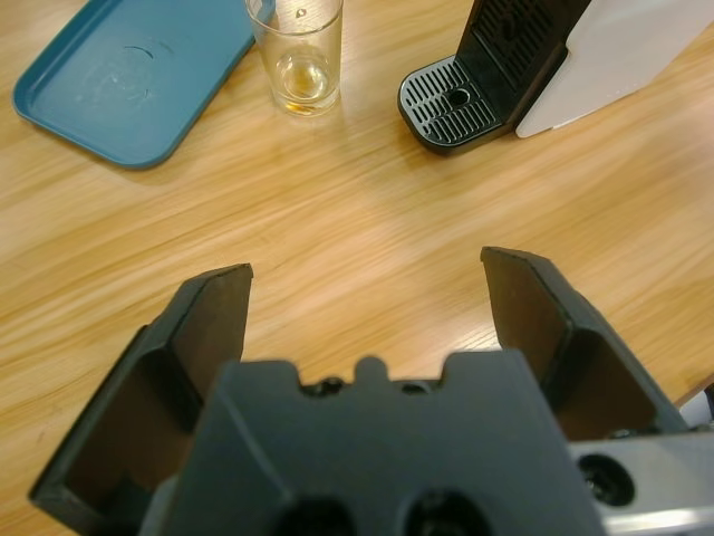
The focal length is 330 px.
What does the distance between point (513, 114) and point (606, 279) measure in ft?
0.56

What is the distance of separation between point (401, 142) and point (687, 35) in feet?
0.85

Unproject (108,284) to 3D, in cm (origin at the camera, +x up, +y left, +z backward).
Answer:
(0.4, 21.3, -27.5)

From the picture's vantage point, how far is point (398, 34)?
0.35 meters

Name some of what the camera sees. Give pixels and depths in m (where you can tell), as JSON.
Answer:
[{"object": "grate", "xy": [452, 101], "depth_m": 0.303}, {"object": "glass", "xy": [300, 55]}]

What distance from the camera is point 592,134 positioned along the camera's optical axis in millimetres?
334

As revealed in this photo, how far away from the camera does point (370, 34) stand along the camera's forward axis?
1.127 feet

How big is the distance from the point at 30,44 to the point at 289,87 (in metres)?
0.28

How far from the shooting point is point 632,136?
337mm

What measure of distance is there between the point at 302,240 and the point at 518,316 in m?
0.22

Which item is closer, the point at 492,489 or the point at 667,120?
the point at 492,489

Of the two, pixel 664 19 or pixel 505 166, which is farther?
pixel 505 166

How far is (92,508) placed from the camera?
0.173 feet

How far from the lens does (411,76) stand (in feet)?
1.00

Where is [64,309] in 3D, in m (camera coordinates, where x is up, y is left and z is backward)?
(-0.017, 0.246, -0.268)

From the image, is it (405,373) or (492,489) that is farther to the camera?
(405,373)

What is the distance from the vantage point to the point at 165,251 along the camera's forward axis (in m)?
0.28

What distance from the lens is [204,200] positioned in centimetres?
29.5
